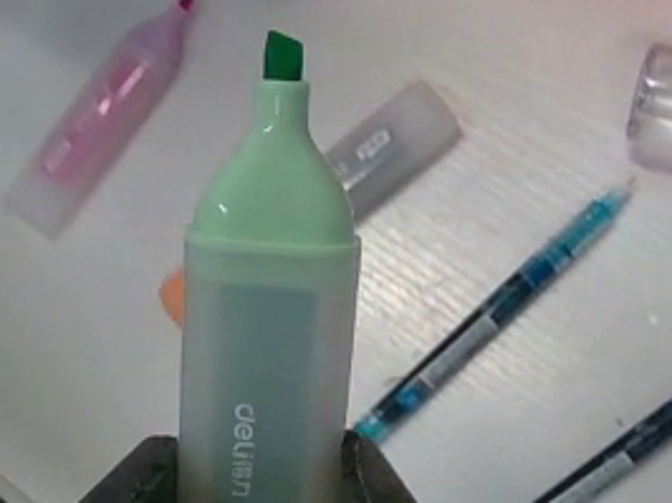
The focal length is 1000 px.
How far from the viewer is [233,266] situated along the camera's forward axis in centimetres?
13.0

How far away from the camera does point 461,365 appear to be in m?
0.324

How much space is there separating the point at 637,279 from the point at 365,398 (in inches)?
3.75

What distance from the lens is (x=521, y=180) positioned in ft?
1.099

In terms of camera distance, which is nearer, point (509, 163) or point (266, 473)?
point (266, 473)

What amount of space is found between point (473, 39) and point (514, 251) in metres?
0.077

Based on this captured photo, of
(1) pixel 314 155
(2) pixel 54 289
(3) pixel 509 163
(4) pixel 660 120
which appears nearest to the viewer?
(1) pixel 314 155

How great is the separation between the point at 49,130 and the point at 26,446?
120mm

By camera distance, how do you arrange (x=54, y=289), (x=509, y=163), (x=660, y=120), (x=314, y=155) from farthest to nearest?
(x=54, y=289), (x=509, y=163), (x=660, y=120), (x=314, y=155)

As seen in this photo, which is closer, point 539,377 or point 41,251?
point 539,377

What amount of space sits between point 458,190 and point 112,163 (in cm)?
12.9

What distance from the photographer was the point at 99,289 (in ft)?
1.181

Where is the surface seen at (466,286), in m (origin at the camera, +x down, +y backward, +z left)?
(0.012, -0.331, -0.043)

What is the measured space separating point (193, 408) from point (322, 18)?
25.3cm

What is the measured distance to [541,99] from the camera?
34.0 centimetres

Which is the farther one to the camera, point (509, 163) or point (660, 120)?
point (509, 163)

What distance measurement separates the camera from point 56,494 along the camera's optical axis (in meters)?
0.345

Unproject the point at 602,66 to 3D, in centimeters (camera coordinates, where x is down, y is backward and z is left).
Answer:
(-6.1, -33.8, -8.8)

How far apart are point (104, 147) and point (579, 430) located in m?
0.197

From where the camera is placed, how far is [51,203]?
0.372m

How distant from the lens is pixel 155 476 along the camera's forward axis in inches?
4.75

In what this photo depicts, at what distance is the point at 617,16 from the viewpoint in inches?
13.45

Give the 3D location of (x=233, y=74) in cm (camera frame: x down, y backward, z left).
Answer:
(-6.4, -36.8, 3.8)
